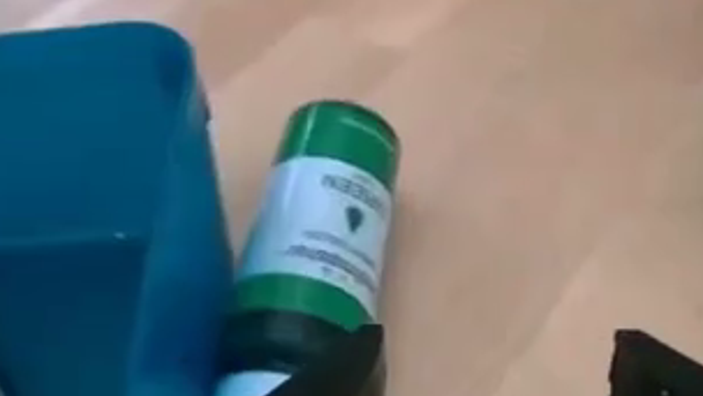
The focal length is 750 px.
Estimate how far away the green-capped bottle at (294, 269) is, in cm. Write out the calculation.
True size: about 3.3 cm
Opposite edges: (243, 257), (378, 290)
Size in the image = sqrt((378 - 243)^2 + (290 - 257)^2) = 139 px
Depth = focal length * true size / size in the image = 750 * 3.3 / 139 = 17.8 cm
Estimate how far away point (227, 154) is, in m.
0.246
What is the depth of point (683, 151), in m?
0.240
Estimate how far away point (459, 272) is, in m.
0.213
